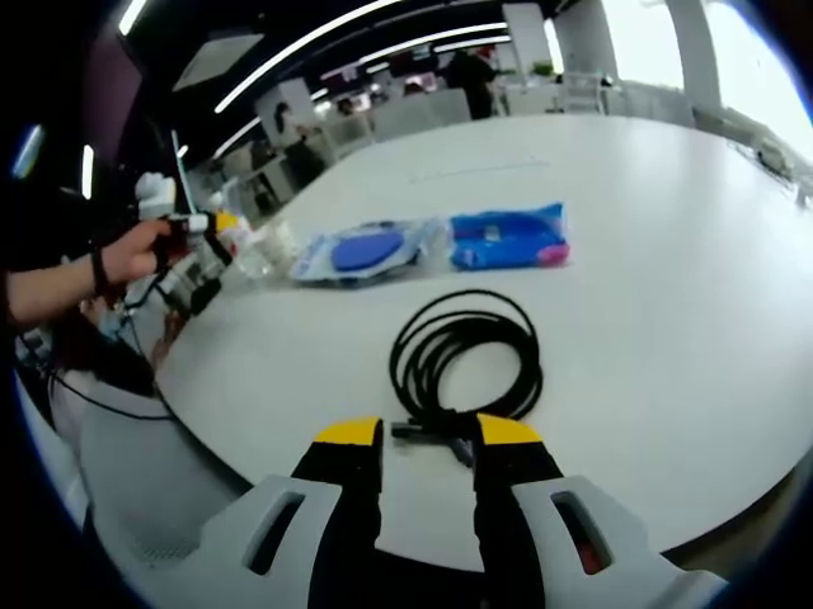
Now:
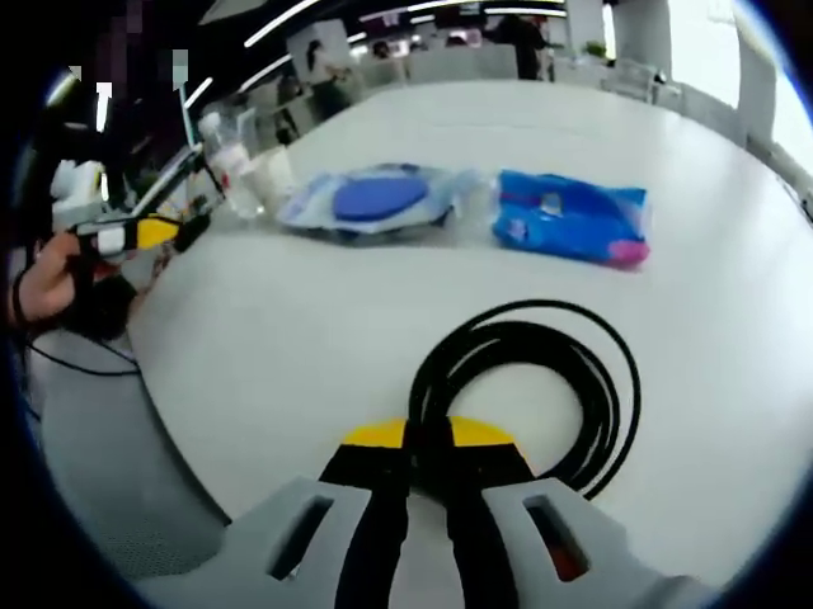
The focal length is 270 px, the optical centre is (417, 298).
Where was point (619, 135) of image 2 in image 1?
[558, 156]
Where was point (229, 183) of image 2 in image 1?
[236, 250]
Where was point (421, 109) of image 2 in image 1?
[389, 167]
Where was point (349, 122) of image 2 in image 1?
[329, 186]
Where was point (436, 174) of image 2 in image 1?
[408, 226]
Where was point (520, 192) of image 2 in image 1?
[467, 229]
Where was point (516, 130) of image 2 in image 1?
[468, 175]
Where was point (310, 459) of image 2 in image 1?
hidden
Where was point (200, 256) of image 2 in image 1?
[218, 314]
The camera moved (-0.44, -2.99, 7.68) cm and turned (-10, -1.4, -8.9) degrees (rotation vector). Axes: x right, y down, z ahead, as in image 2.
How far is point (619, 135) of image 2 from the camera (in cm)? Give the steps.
In image 1: (558, 156)
Lens distortion: too large to triangulate
Depth by eye ≈ 29.5 cm
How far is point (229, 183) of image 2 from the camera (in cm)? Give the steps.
In image 1: (236, 250)
Lens distortion: too large to triangulate
Depth by eye ≈ 28.7 cm
